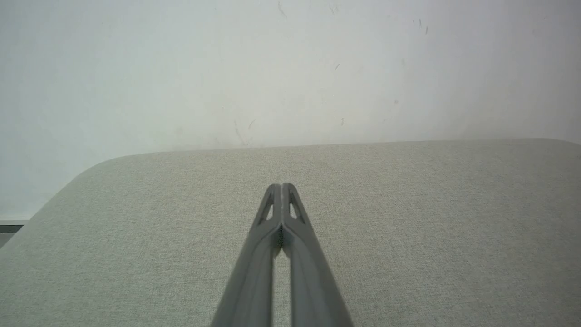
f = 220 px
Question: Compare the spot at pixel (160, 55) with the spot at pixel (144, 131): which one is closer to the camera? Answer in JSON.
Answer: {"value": "spot at pixel (160, 55)"}

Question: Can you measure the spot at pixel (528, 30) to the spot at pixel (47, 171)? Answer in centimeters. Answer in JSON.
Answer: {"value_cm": 127.2}

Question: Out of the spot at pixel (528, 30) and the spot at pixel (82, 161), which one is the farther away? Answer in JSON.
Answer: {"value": "spot at pixel (82, 161)"}

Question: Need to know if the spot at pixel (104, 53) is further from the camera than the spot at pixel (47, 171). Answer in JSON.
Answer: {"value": false}

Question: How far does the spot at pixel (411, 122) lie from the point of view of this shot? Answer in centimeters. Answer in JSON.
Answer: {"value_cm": 57.3}

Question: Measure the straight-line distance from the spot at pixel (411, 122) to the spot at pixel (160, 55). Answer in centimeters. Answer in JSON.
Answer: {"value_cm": 60.8}

